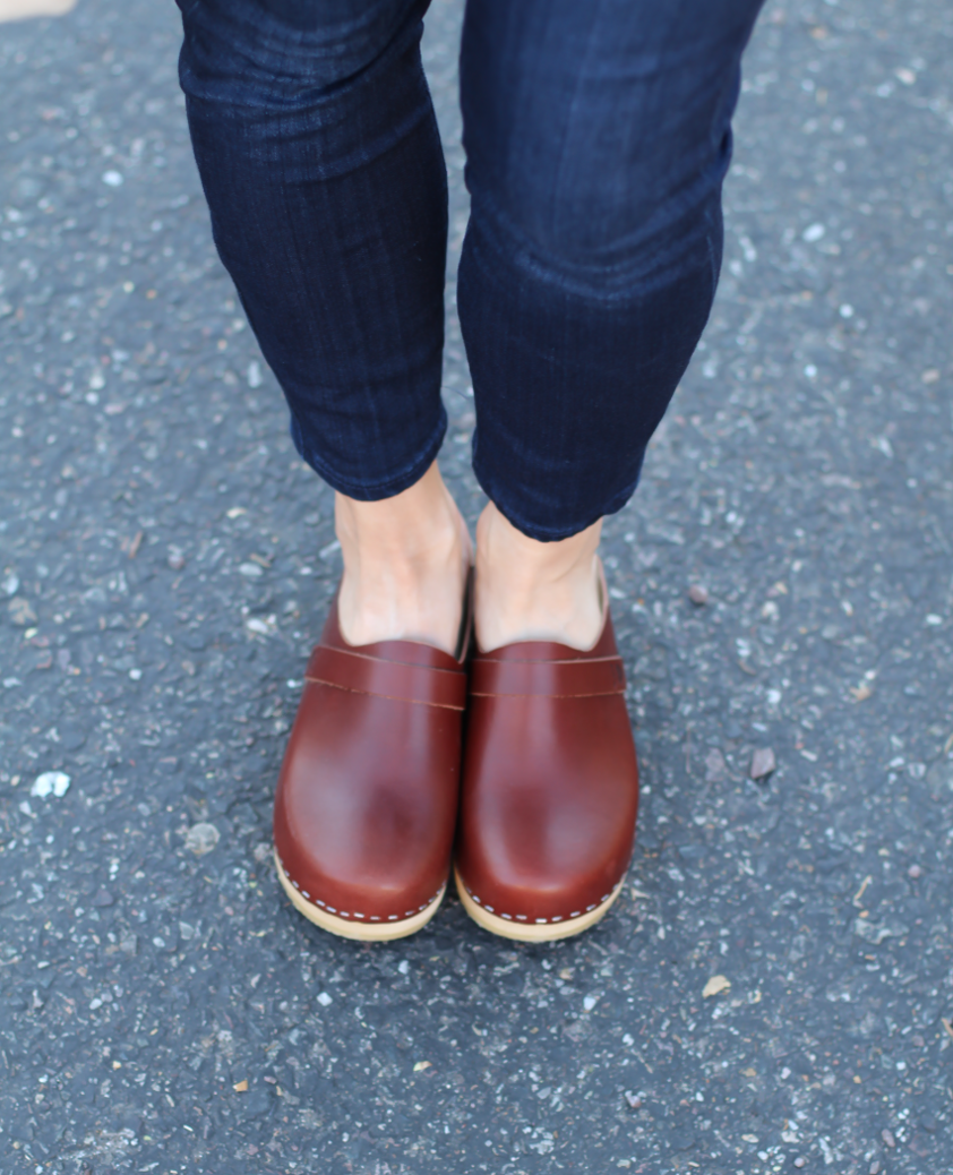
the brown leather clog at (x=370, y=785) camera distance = 82.8 cm
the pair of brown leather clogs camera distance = 82.9 cm
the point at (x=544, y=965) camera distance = 86.9 cm
